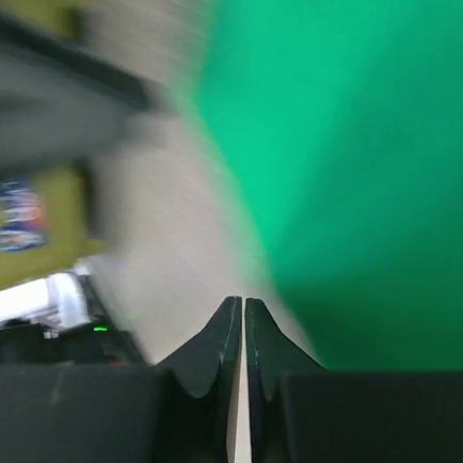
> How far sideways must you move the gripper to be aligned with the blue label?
22.4 centimetres to the left
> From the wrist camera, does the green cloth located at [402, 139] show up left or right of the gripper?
Right
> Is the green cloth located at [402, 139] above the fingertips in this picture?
Yes
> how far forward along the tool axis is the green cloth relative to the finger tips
3.4 centimetres
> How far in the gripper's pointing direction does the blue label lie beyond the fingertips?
19.8 centimetres
